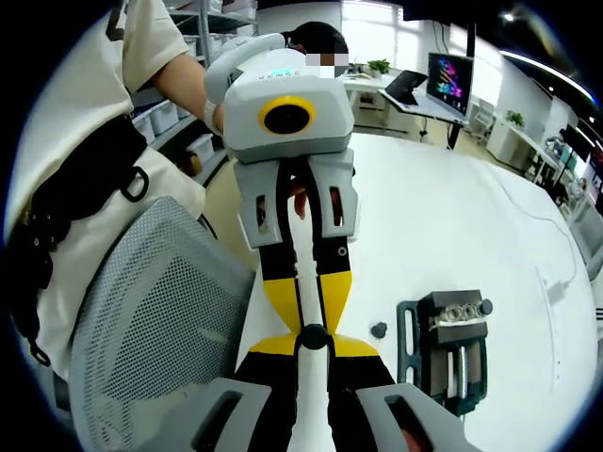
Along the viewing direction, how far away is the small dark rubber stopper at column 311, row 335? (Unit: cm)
The small dark rubber stopper at column 311, row 335 sits about 11.8 cm away.

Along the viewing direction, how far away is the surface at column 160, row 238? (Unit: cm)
The surface at column 160, row 238 sits about 16.3 cm away.

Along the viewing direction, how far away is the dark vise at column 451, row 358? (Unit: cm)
The dark vise at column 451, row 358 sits about 16.4 cm away.

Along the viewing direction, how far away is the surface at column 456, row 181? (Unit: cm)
The surface at column 456, row 181 sits about 38.9 cm away.

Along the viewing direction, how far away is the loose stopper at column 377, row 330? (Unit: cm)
The loose stopper at column 377, row 330 sits about 19.8 cm away.

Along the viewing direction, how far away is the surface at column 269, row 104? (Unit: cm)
The surface at column 269, row 104 sits about 7.5 cm away.

